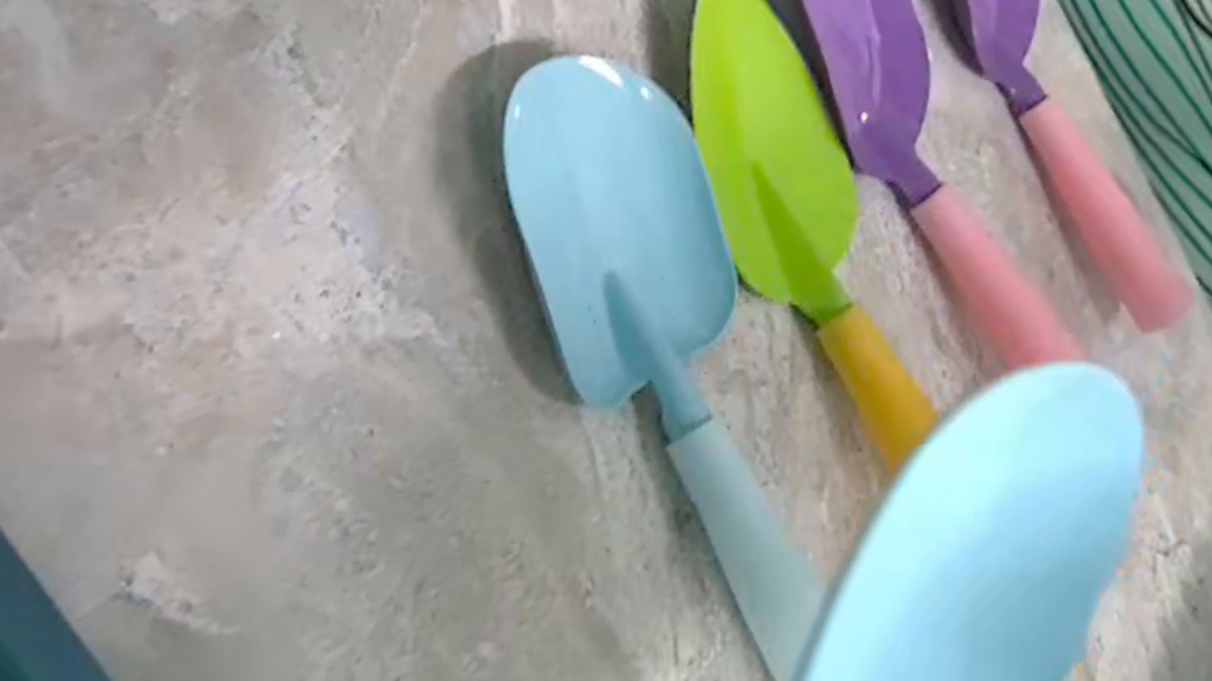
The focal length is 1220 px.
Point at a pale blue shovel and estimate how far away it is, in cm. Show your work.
Position in the image: (608, 184)
Edge pixels: (566, 56), (757, 645)
Size in the image = sqrt((757 - 566)^2 + (645 - 56)^2) = 619 px
Physical size: about 15.9 cm
Depth = focal length * physical size / size in the image = 1220 * 15.9 / 619 = 31.3 cm
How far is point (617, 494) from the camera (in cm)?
32.2
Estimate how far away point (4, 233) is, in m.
0.23
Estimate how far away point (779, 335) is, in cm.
38.2
